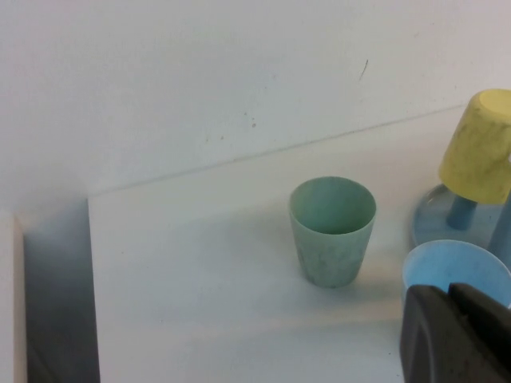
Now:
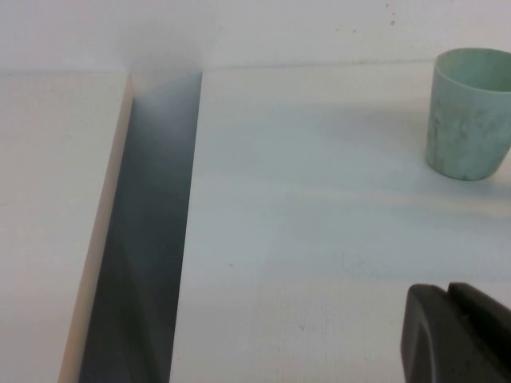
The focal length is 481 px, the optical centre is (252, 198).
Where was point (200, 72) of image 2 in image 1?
[85, 198]
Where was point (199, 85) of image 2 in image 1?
[87, 209]
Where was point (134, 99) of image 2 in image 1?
[25, 236]
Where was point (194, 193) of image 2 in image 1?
[100, 360]
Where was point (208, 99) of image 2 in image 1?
[98, 234]
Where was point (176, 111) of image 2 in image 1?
[70, 235]
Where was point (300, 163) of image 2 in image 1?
[194, 298]
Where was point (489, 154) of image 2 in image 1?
[347, 270]
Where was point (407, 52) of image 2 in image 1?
[273, 145]
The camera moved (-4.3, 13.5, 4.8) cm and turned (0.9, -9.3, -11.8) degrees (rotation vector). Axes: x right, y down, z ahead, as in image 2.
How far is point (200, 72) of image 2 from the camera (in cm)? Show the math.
Same point in image 1: (85, 198)
Lens distortion: small
With the camera's turn undone = (85, 198) rotated by (-0.9, 9.3, 11.8) degrees = (171, 180)
Parallax in y = 180 - 72 = 108 px
Pixels from centre = 180 - 198 = -18 px
Depth = (focal length * move down - pixels from centre * move ahead) / parallax = (481 * 13.5 - (-18) * 4.8) / 108 = (6493.5 - (-86.4)) / 108 = 6579.9 / 108 = 60.9 cm
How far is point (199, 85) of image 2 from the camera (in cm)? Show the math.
Same point in image 1: (87, 209)
Lens distortion: small
With the camera's turn undone = (87, 209) rotated by (-0.9, 9.3, 11.8) degrees = (170, 191)
Parallax in y = 191 - 85 = 106 px
Pixels from centre = 191 - 198 = -7 px
Depth = (focal length * move down - pixels from centre * move ahead) / parallax = (481 * 13.5 - (-7) * 4.8) / 106 = (6493.5 - (-33.6)) / 106 = 6527.1 / 106 = 61.6 cm
